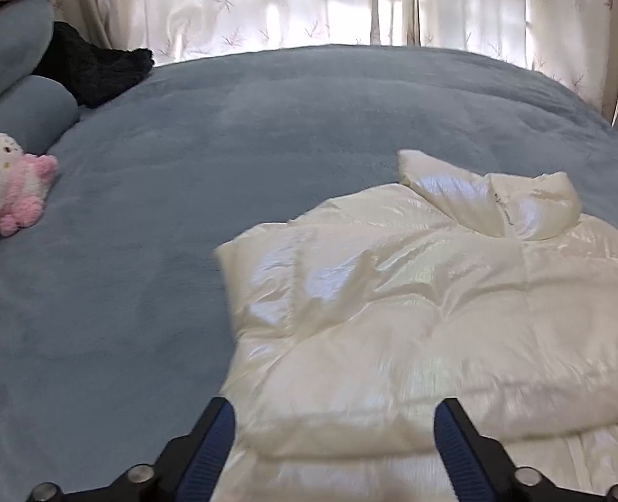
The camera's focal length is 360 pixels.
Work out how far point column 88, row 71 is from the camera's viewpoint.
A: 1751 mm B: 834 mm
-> B
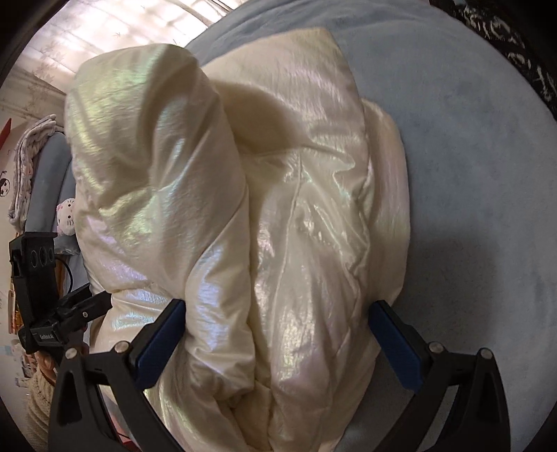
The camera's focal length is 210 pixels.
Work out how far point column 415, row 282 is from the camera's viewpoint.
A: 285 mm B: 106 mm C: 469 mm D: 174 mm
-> B
